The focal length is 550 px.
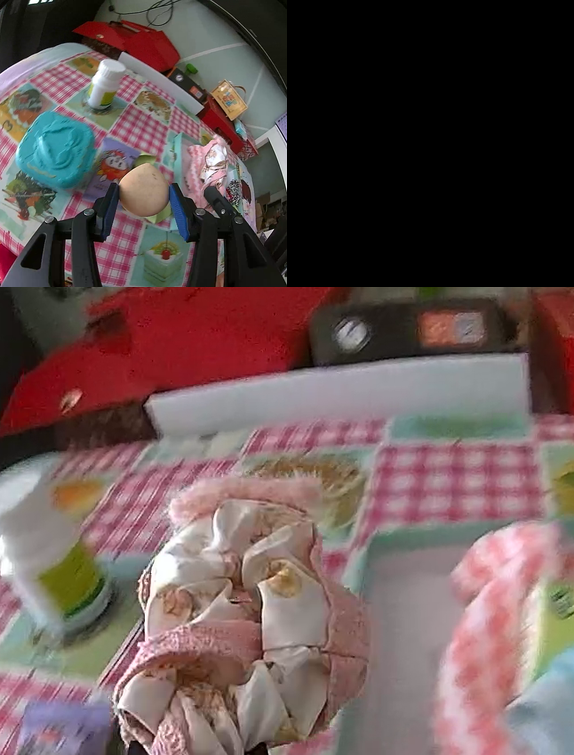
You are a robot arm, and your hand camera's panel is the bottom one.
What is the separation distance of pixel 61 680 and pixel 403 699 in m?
0.21

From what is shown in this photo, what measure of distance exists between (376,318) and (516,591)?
0.34 m

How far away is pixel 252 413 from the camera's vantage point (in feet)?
1.87

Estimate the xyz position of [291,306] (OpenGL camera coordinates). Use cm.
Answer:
(1.2, 23.0, -55.5)

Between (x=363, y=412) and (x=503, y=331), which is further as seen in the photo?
(x=363, y=412)

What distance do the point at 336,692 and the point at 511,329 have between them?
45.3 centimetres

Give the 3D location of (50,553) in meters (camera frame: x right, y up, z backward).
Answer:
(-0.146, -0.018, -0.316)

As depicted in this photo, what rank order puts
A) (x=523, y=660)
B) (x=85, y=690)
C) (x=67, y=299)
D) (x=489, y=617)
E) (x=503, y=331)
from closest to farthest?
(x=523, y=660) → (x=489, y=617) → (x=85, y=690) → (x=503, y=331) → (x=67, y=299)

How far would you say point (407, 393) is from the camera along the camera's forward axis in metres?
0.50

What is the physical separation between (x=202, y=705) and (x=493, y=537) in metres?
0.19

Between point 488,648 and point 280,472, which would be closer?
point 488,648

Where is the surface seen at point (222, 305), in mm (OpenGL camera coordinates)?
(-61, 236, -561)

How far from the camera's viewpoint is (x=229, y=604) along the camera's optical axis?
120mm

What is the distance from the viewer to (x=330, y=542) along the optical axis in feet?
1.15

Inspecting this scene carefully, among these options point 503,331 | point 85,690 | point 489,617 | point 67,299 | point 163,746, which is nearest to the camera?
point 163,746

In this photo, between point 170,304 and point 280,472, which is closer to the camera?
point 280,472

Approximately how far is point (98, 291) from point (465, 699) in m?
0.90

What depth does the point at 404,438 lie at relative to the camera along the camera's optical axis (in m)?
0.43

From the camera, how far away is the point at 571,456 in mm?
359

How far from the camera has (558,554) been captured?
0.22 metres

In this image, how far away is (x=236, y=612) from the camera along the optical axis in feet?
0.39

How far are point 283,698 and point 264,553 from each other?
33mm

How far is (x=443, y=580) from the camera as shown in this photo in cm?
29.0
